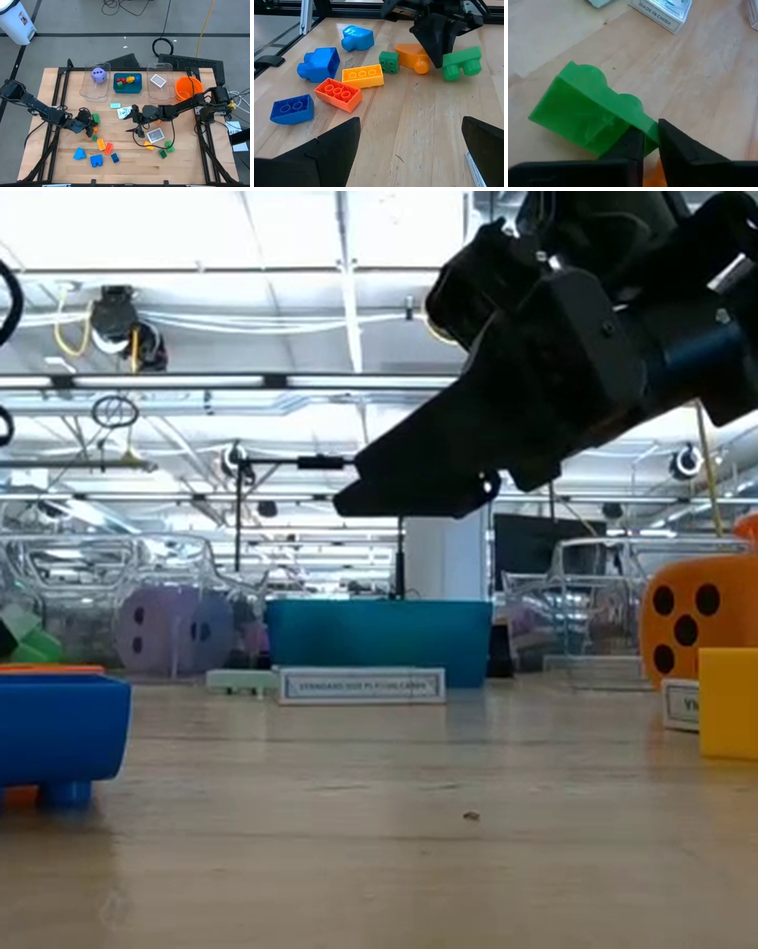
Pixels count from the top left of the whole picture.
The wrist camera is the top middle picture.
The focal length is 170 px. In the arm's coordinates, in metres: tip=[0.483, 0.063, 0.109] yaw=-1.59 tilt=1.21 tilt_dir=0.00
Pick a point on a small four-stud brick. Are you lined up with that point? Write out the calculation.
Small four-stud brick: at (389, 61)
Where the gripper would land if lowered vertically: (408, 183)
Offset right in the picture ≈ -0.022 m
Offset up in the picture ≈ 0.182 m
Picture right, in the arm's axes = (cos(yaw), sin(yaw)) = (cos(-1.59), sin(-1.59)) = (-0.019, -1.000)
Picture up, in the arm's axes = (-sin(yaw), cos(yaw)) = (1.000, -0.019)
Move = offset right × picture right + offset up × picture up = -0.022 × (-0.019, -1.000) + 0.182 × (1.000, -0.019) = (0.182, 0.019) m
Target = tip + move = (0.483, 0.063) + (0.182, 0.019) = (0.665, 0.082) m
Distance to move = √(0.182² + 0.019²) = 0.183 m
Lined up (within 0.02 m)? 0.183 ≥ 0.02, so no
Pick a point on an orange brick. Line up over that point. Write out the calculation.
Orange brick: at (412, 56)
Where the gripper would land if lowered vertically: (408, 183)
Offset right in the picture ≈ 0.018 m
Offset up in the picture ≈ 0.190 m
Picture right, in the arm's axes = (cos(yaw), sin(yaw)) = (cos(-1.59), sin(-1.59)) = (-0.019, -1.000)
Picture up, in the arm's axes = (-sin(yaw), cos(yaw)) = (1.000, -0.019)
Move = offset right × picture right + offset up × picture up = 0.018 × (-0.019, -1.000) + 0.190 × (1.000, -0.019) = (0.190, -0.022) m
Target = tip + move = (0.483, 0.063) + (0.190, -0.022) = (0.673, 0.041) m
Distance to move = √(0.190² + (-0.022)²) = 0.191 m
Lined up before the move (within 0.02 m)? 0.191 ≥ 0.02, so no
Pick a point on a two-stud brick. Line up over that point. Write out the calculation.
Two-stud brick: at (462, 62)
Where the gripper would land if lowered vertically: (408, 183)
Offset right in the picture ≈ 0.092 m
Offset up in the picture ≈ 0.159 m
Picture right, in the arm's axes = (cos(yaw), sin(yaw)) = (cos(-1.59), sin(-1.59)) = (-0.019, -1.000)
Picture up, in the arm's axes = (-sin(yaw), cos(yaw)) = (1.000, -0.019)
Move = offset right × picture right + offset up × picture up = 0.092 × (-0.019, -1.000) + 0.159 × (1.000, -0.019) = (0.157, -0.095) m
Target = tip + move = (0.483, 0.063) + (0.157, -0.095) = (0.640, -0.032) m
Distance to move = √(0.157² + (-0.095)²) = 0.184 m
Lined up before the move (within 0.02 m)? 0.184 ≥ 0.02, so no
